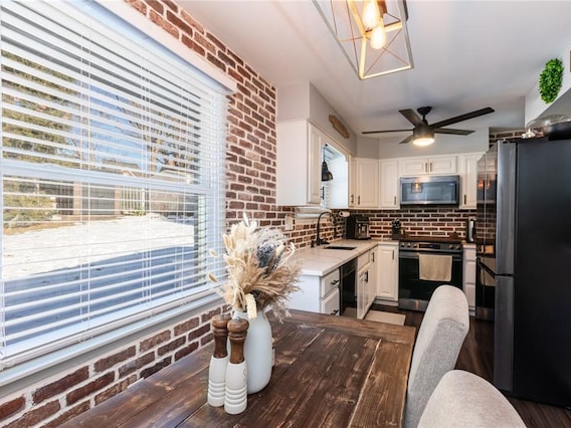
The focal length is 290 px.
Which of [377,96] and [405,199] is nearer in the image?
[377,96]

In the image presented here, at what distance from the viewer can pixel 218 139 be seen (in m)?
2.02

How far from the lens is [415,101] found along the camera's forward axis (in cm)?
301

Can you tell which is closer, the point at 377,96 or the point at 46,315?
the point at 46,315

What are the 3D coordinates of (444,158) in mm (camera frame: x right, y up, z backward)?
(2228, 780, -4037)

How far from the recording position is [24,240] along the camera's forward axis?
1080 millimetres

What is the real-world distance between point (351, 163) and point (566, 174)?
2441mm

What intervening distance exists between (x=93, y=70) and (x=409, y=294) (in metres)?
4.00

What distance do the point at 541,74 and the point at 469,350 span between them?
2.52 metres

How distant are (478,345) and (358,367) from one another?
2.34 m

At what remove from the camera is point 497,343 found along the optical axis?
211 cm

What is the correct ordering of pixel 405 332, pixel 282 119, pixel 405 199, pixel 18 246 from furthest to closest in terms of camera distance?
1. pixel 405 199
2. pixel 282 119
3. pixel 405 332
4. pixel 18 246

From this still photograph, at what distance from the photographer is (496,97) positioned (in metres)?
2.88

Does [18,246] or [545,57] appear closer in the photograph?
[18,246]

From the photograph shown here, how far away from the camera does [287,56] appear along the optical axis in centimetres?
219

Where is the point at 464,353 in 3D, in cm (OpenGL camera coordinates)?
(173, -134, -278)

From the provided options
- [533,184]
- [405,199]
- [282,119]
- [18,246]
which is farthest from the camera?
[405,199]

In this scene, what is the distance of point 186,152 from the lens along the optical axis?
1.78 meters

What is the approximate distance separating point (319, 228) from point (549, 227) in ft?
7.29

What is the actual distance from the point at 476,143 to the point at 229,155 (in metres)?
3.50

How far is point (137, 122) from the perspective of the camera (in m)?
1.48

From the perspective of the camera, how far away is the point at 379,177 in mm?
4468

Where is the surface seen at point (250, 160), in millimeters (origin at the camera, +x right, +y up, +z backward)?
(-272, 430, -2347)
